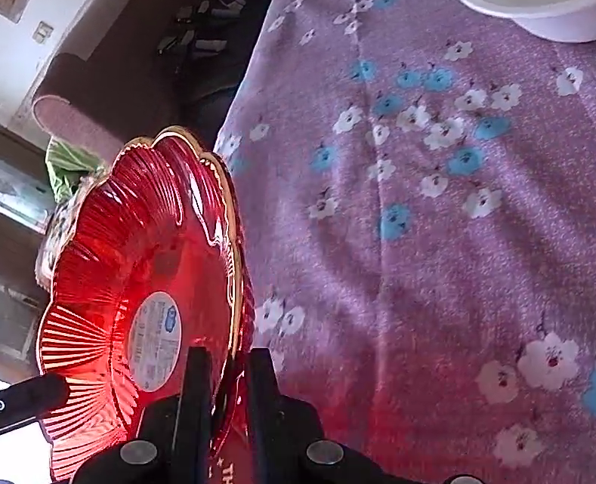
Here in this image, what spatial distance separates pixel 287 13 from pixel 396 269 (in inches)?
14.90

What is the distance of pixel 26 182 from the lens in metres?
2.891

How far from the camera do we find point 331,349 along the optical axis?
0.808 feet

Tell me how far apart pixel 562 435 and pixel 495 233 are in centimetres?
9.9

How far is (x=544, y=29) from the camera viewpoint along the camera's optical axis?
20.6cm

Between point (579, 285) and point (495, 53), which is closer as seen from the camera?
point (579, 285)

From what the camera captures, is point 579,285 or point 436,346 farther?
point 436,346

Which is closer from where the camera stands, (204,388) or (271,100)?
(204,388)

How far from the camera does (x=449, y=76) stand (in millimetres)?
278

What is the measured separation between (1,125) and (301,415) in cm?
357.5

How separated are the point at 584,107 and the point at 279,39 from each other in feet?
1.168

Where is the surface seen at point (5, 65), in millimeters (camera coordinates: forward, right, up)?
(2344, -1801, 1140)

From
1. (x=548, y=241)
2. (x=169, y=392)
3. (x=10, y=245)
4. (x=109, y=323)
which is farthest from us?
(x=10, y=245)

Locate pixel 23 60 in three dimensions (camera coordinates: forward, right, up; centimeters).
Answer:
(230.8, -163.1, 113.3)

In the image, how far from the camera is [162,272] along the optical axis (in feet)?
0.617

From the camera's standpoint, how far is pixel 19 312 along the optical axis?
267.8cm

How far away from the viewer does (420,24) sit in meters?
0.318

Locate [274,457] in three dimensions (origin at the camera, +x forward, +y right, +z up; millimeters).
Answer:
(78, -3, -39)

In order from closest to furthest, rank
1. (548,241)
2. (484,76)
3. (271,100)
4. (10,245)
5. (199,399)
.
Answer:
1. (199,399)
2. (548,241)
3. (484,76)
4. (271,100)
5. (10,245)

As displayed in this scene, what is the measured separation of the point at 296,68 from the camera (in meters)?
0.413

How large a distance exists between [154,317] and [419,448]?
128 mm

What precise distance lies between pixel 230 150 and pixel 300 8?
206 millimetres

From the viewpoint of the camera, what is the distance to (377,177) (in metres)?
0.286
